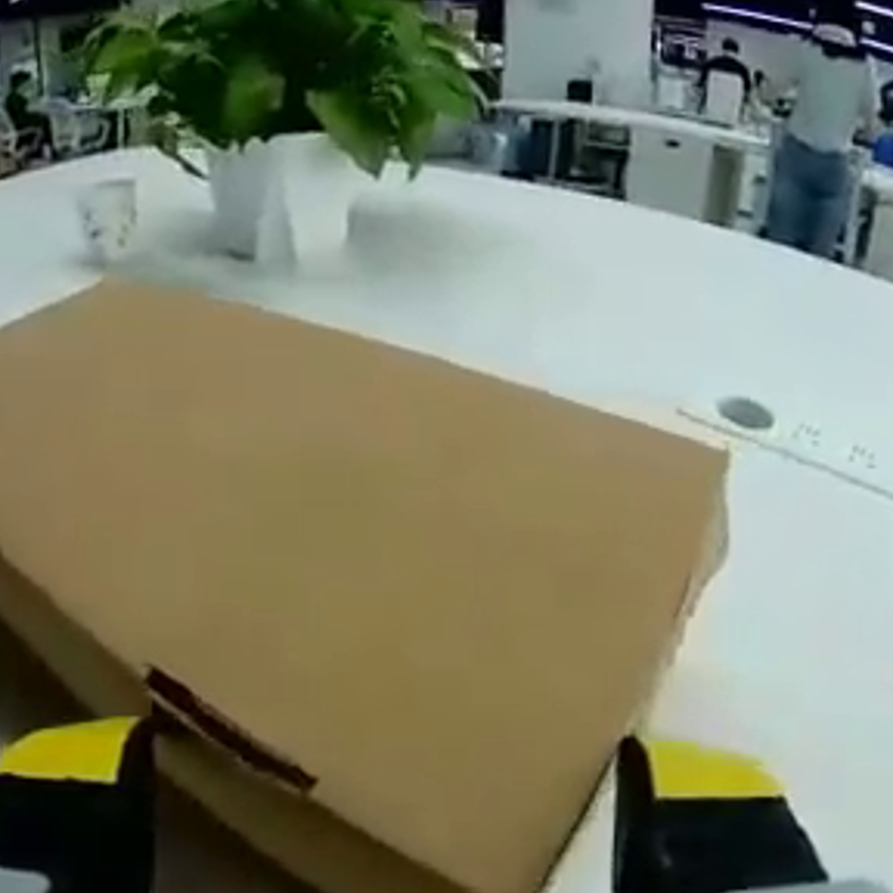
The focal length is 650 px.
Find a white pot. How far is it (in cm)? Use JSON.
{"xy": [283, 190], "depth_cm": 58.1}
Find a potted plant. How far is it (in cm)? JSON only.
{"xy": [305, 72], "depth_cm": 50.7}
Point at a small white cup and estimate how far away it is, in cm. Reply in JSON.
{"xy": [106, 206], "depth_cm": 62.0}
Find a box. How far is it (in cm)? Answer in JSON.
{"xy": [395, 578], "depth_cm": 12.8}
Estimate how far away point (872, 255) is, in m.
2.221
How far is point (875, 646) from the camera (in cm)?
21.3
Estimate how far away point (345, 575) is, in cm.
12.9
